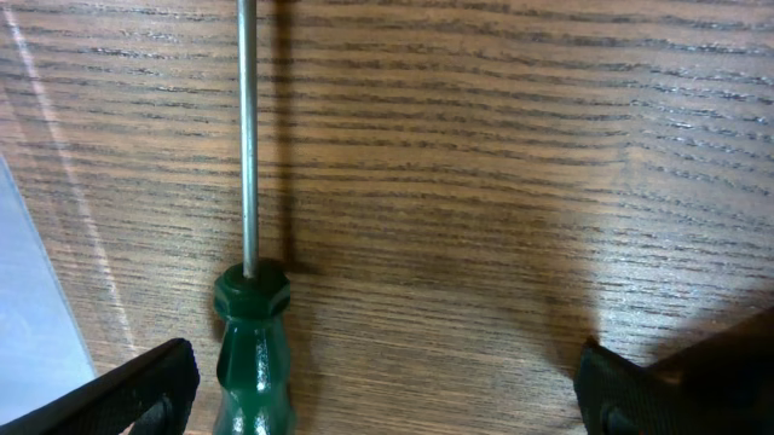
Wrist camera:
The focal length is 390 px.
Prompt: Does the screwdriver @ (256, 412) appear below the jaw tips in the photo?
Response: Yes.

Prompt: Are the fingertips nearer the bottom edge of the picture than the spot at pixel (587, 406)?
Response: No.

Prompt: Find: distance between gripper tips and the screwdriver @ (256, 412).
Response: Around 3.2cm, I'd say.

